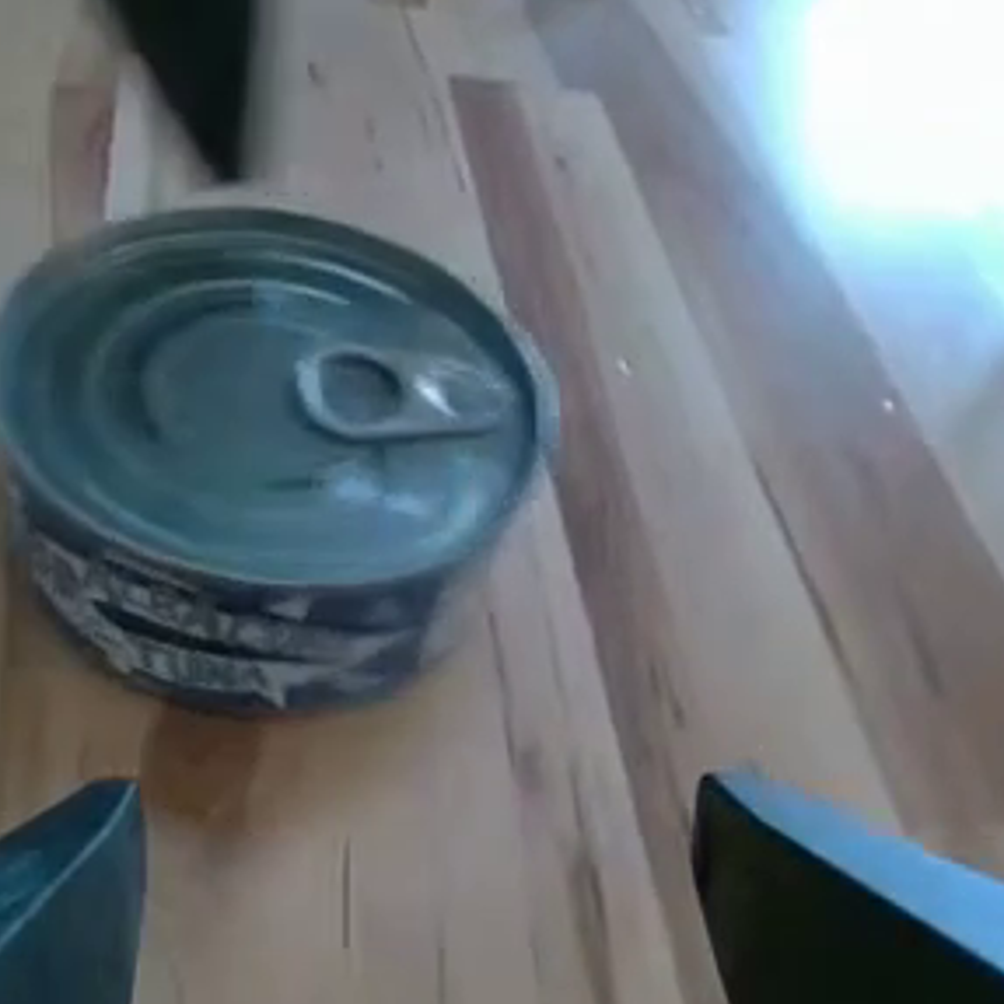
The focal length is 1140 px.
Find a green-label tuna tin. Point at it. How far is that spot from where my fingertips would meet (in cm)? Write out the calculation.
Where the fingertips would meet: at (444, 827), depth ≈ 10.9 cm
Green-label tuna tin: at (281, 404), depth ≈ 17.1 cm
Ahead = object depth - fingertip depth = 17.1 - 10.9 = 6.2 cm
Right of the fingertips ≈ -1.8 cm
Down from the fingertips ≈ -5.3 cm
Distance = sqrt(ahead^2 + right^2 + down^2) = sqrt(6.2^2 + (-1.8)^2 + (-5.3)^2) = 8.4 cm
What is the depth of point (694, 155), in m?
0.306
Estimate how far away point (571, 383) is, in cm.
23.6
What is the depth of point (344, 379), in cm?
17.7
